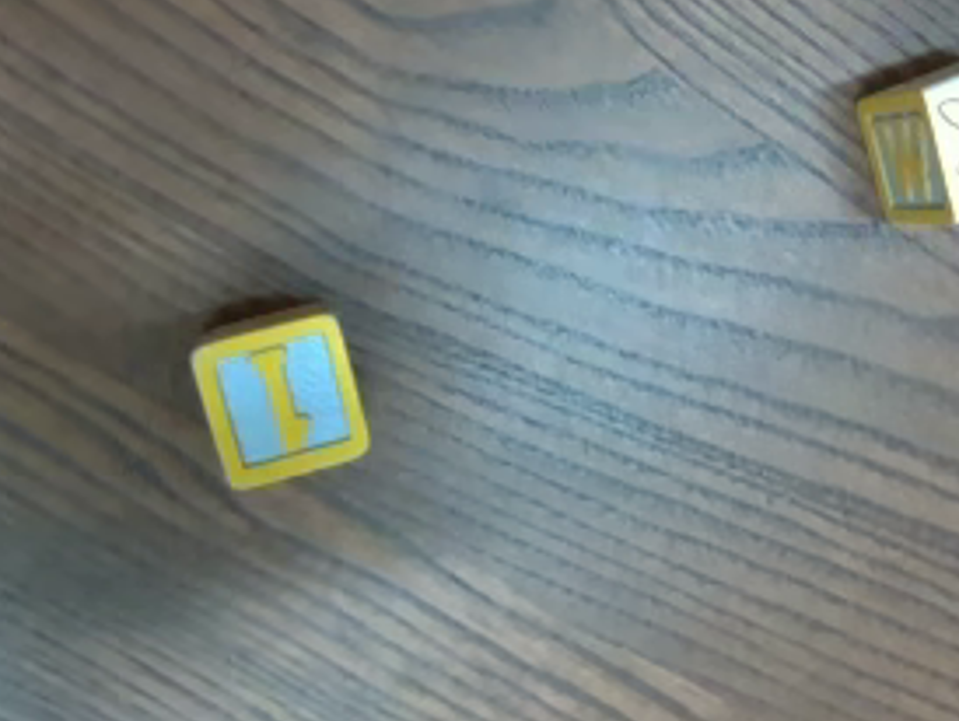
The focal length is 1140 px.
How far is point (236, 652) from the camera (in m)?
0.27
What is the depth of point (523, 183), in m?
0.26
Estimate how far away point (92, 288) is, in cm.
24.5
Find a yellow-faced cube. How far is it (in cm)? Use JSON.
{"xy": [271, 365], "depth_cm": 22.4}
